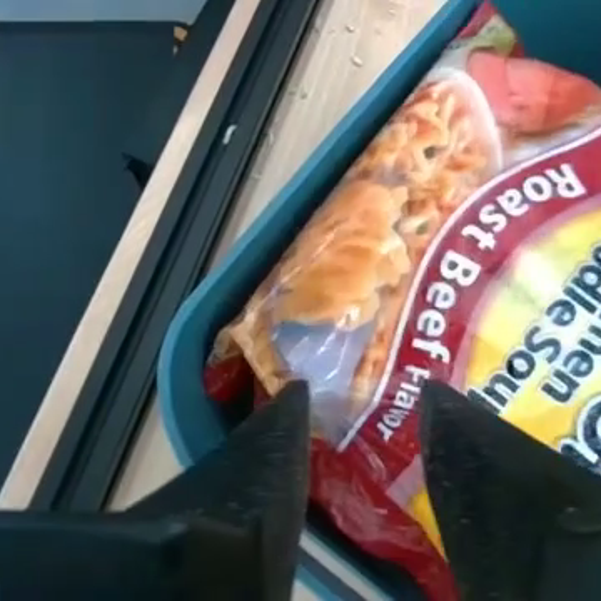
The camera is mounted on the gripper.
In the end effector's frame, where vertically is the teal bin at (583, 34) compared with the gripper's line of pointing?
(a) down: 0.08 m (b) up: 0.08 m
(b) up: 0.08 m

Tell me the sideways offset of the teal bin at (583, 34) relative to the end effector.
(a) right: 0.08 m (b) left: 0.08 m
(a) right: 0.08 m

The teal bin at (583, 34): how far in front of the fingers, along the direction the hand points?
(a) 0.11 m (b) 0.06 m
(a) 0.11 m

